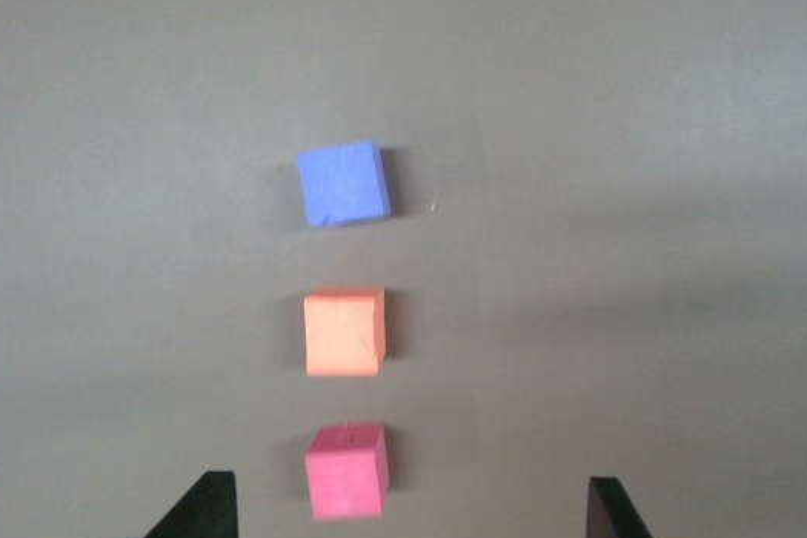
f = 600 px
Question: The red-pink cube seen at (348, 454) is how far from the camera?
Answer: 50.6 centimetres.

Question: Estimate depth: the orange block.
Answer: 48.5 centimetres.

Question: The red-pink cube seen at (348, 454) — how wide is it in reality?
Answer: 6.7 centimetres.

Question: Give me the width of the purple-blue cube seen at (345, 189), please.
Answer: 6.4 centimetres.

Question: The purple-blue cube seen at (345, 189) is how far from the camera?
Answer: 47.0 centimetres.

